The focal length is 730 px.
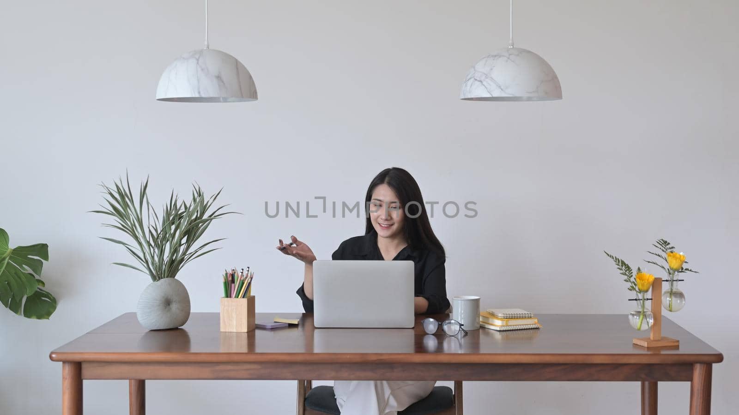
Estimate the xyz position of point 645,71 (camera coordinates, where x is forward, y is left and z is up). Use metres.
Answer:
(3.90, -1.48, 0.73)

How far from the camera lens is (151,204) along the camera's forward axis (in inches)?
156

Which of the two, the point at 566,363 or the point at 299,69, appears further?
the point at 299,69

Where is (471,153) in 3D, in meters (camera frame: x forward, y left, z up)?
(3.92, -0.55, 0.29)

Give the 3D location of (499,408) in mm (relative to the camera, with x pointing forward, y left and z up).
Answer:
(3984, -714, -1106)

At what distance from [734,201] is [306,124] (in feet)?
7.67

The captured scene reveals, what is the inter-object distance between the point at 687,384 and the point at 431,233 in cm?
182

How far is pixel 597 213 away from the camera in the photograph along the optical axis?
3930 millimetres

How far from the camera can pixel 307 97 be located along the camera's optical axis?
12.9 feet

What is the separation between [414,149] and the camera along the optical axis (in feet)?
12.9

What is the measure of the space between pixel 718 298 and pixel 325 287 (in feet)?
8.22

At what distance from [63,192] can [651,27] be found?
10.9 ft

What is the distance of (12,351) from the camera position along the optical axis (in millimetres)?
4008

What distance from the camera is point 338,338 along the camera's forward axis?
7.67 ft

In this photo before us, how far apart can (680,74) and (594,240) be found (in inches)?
39.5

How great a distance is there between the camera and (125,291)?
4.00 metres

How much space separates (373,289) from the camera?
250 centimetres

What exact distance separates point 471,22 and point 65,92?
7.36 feet

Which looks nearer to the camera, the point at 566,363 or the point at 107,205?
the point at 566,363

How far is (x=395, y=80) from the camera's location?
12.9 ft
